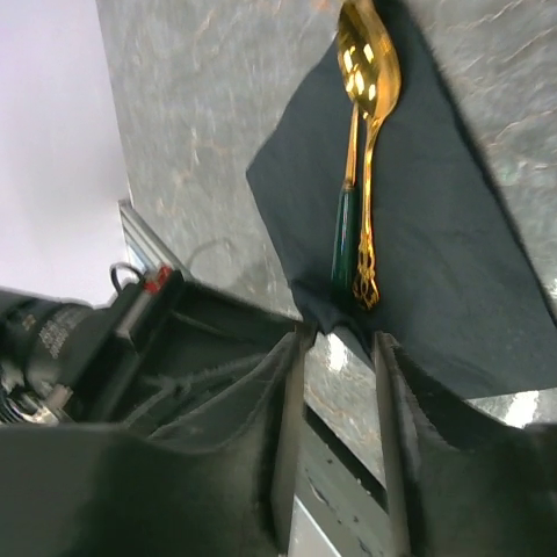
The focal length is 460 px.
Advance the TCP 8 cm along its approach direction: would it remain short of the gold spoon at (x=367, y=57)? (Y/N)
Y

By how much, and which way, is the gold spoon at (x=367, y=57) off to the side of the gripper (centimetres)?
right by 1.2 cm

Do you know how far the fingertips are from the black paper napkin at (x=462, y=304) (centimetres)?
9.1 cm

